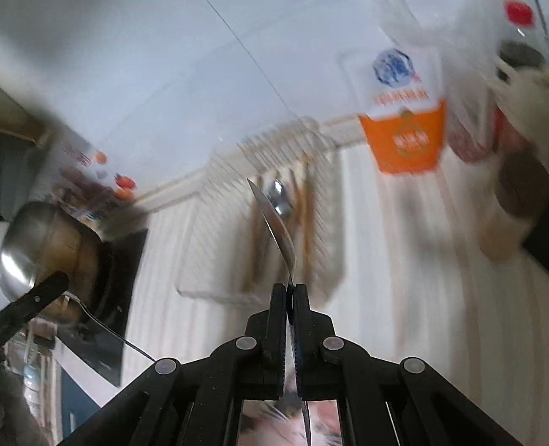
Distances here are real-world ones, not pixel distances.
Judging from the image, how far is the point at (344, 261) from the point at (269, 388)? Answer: About 266 millimetres
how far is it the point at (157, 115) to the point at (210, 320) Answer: About 339 millimetres
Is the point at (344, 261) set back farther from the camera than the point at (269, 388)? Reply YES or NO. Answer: YES
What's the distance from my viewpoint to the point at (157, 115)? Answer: About 372 millimetres
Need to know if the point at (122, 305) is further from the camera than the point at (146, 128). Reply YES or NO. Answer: YES
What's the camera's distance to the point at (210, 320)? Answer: About 381 millimetres
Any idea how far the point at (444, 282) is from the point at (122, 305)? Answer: About 635 millimetres
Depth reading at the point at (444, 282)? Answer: About 239 millimetres
